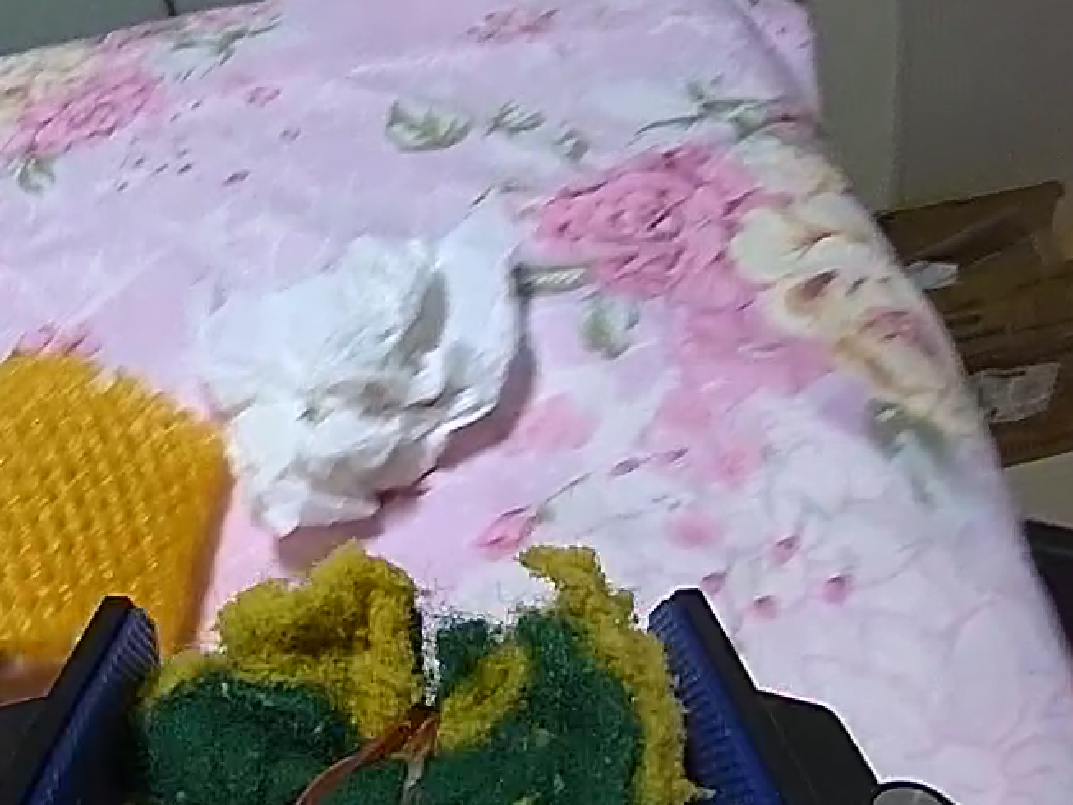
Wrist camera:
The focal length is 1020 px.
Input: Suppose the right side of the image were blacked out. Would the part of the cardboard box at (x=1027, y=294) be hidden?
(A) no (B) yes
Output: B
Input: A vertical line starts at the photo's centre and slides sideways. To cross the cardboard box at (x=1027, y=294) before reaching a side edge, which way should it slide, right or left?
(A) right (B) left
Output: A
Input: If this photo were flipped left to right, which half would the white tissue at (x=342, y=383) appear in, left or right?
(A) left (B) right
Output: B
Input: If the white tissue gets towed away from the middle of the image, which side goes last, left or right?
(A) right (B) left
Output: A
